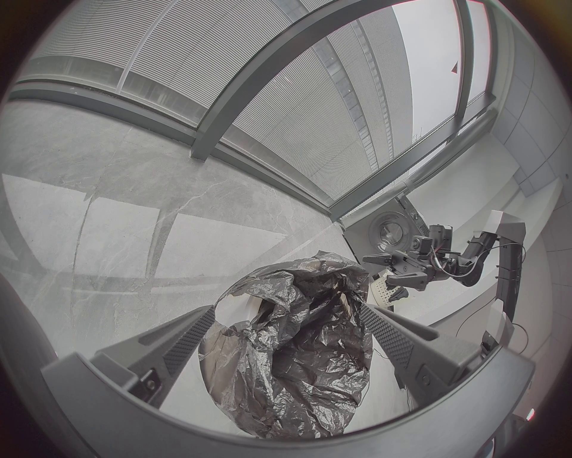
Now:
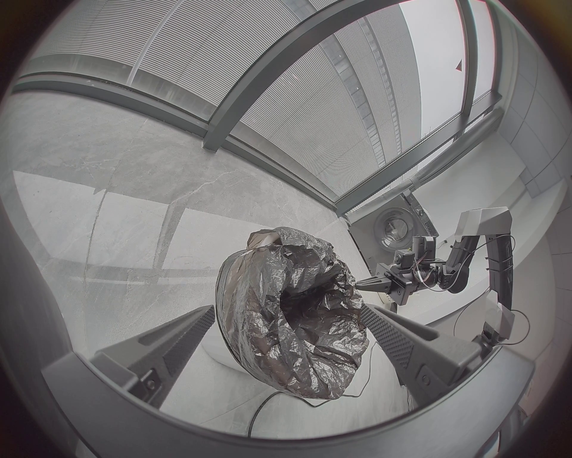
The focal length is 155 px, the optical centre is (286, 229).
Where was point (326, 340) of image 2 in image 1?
[325, 379]
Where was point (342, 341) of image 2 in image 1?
[341, 380]
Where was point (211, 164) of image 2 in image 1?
[199, 175]
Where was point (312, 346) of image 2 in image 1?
[310, 386]
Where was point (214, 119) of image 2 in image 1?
[204, 124]
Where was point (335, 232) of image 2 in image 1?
[329, 237]
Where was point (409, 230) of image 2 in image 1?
[404, 235]
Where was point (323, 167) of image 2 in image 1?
[317, 172]
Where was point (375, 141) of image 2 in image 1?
[367, 142]
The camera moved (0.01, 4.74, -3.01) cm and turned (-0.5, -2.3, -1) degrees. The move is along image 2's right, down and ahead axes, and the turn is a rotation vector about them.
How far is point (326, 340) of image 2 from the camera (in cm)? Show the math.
Same point in image 1: (325, 379)
Lens distortion: too large to triangulate
Depth ≈ 19.8 cm
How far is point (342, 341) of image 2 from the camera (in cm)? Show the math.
Same point in image 1: (341, 380)
Lens distortion: too large to triangulate
Depth ≈ 19.2 cm
